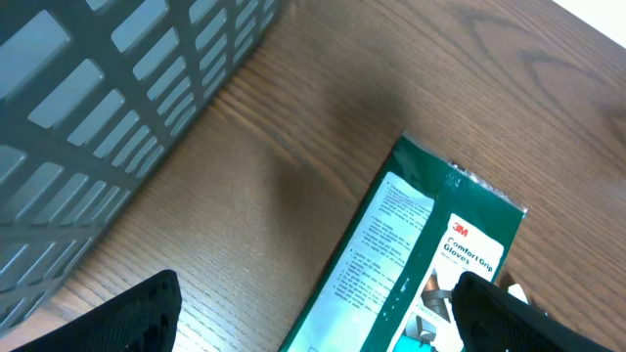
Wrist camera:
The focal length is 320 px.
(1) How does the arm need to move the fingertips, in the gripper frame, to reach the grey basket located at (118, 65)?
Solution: Left 7.3 centimeters, then up 5.8 centimeters, then forward 5.4 centimeters.
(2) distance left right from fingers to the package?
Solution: Right 10.3 centimeters.
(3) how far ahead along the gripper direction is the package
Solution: 15.9 centimeters.
